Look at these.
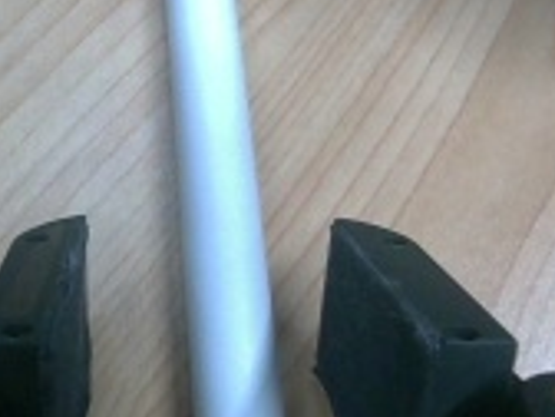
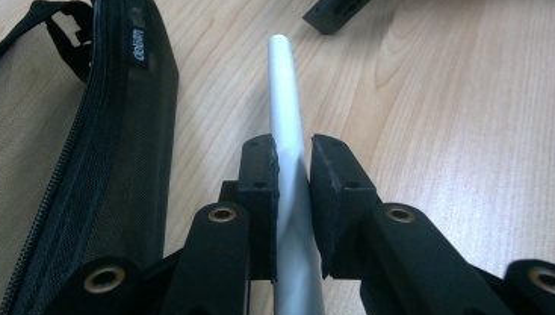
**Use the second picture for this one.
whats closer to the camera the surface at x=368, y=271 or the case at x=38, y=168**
the surface at x=368, y=271

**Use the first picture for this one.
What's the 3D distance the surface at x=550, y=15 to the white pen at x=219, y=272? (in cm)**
10.0 cm

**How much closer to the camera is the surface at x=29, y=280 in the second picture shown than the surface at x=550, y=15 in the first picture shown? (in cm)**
7.6 cm

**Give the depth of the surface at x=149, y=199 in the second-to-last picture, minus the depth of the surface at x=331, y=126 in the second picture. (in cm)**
-7.1 cm

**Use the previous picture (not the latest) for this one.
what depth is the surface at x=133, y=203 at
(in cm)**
11.9 cm

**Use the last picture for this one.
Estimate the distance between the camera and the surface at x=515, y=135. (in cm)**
18.5 cm

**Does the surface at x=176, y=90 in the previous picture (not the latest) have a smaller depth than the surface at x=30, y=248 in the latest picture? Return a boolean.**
false

